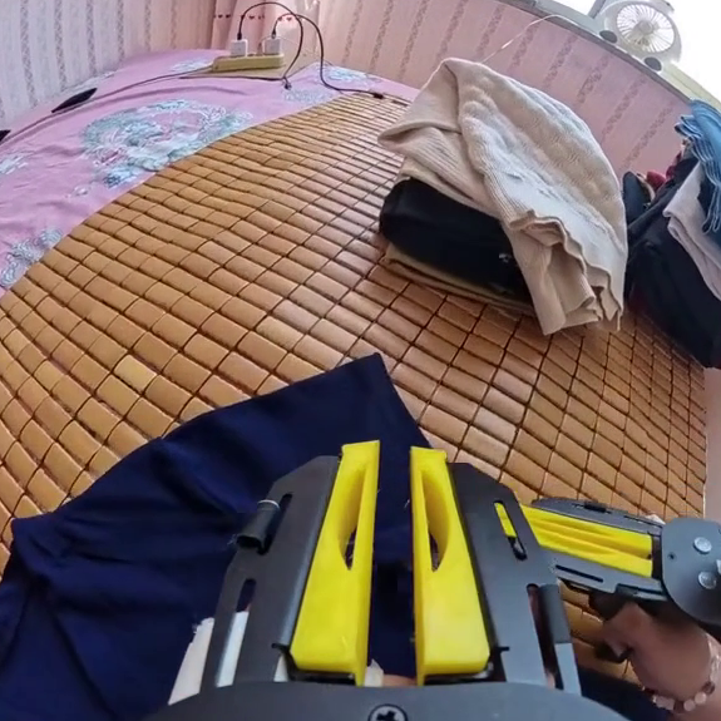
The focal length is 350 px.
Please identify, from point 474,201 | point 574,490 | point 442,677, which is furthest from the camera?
point 474,201

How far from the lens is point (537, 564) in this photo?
6.5cm

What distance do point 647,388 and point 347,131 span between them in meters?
0.600

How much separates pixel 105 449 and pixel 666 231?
0.599m

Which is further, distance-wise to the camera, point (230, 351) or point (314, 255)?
point (314, 255)

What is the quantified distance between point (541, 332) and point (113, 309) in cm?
41.4

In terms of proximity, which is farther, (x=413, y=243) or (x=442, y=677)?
(x=413, y=243)

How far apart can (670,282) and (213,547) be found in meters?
0.551

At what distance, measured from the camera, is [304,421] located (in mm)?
249

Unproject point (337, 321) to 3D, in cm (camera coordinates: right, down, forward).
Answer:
(-2.0, -3.4, 30.7)

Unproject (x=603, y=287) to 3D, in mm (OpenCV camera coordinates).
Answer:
(230, -83, 293)

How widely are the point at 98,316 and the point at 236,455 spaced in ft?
0.644

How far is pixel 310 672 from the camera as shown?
1.95 inches

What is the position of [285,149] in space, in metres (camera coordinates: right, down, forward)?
(-0.115, -0.315, 0.484)

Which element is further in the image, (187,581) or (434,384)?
(434,384)

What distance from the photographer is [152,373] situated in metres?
0.256

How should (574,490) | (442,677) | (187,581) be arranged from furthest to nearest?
(574,490) > (187,581) > (442,677)

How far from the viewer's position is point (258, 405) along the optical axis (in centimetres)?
25.0

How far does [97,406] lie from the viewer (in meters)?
0.233

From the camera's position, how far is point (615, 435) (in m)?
0.284

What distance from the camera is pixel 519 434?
26.7 cm

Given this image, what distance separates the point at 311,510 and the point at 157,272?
320 mm

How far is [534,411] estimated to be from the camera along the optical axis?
28.3 cm
